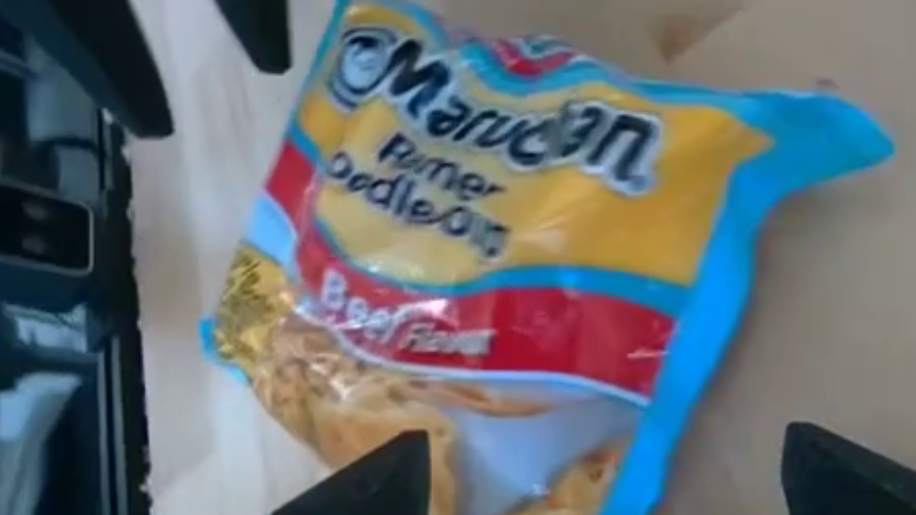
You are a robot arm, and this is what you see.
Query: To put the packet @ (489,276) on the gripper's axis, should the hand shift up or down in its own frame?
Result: up
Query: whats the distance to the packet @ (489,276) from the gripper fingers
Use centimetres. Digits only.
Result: 3.8
